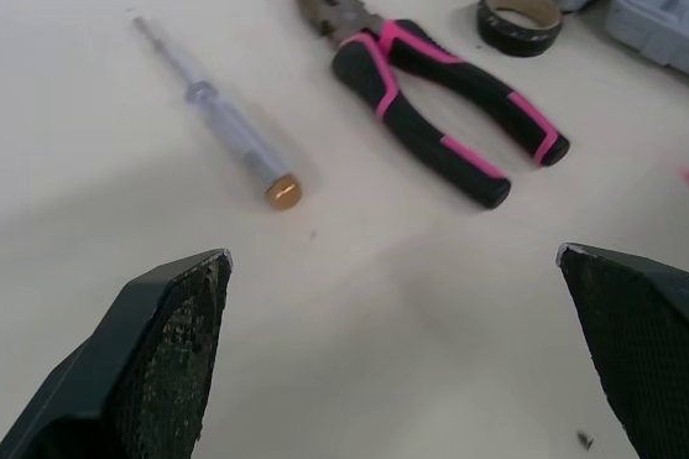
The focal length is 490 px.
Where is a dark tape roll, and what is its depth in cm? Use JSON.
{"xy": [513, 38], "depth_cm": 22.7}
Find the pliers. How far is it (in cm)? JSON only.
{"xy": [368, 41], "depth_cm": 20.5}
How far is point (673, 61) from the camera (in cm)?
22.2
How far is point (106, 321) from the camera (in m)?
0.07
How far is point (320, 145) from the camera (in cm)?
18.4
